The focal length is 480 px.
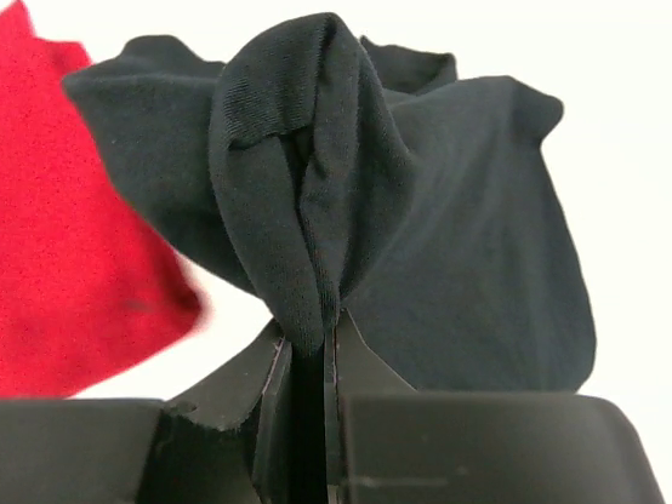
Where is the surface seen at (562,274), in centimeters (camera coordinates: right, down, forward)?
(14.3, 1.4, 30.1)

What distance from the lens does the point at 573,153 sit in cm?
29.5

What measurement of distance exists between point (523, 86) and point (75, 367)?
317 mm

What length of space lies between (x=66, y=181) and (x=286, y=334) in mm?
244

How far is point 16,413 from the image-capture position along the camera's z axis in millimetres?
33

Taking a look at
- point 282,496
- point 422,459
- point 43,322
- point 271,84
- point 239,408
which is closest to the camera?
point 422,459

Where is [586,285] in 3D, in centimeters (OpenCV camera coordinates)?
(15.2, 2.0, 28.7)

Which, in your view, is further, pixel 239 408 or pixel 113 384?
pixel 113 384

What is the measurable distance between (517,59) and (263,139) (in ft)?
0.75

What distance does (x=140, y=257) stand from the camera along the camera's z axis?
290 millimetres

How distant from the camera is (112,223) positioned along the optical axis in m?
0.29

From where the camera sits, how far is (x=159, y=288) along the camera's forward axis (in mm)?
289

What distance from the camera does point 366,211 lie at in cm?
15.7

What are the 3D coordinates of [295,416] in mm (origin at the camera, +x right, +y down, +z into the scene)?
(-10, 38, 109)

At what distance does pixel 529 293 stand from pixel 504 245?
0.04 m

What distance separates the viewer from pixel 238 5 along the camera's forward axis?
29.5 cm

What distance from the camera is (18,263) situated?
11.33 inches

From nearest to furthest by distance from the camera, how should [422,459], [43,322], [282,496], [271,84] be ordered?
1. [422,459]
2. [282,496]
3. [271,84]
4. [43,322]

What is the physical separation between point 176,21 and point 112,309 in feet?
0.60

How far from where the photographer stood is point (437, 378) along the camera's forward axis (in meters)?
0.28

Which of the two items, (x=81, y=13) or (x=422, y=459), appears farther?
(x=81, y=13)

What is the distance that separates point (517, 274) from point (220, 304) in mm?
189

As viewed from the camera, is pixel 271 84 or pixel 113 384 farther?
pixel 113 384
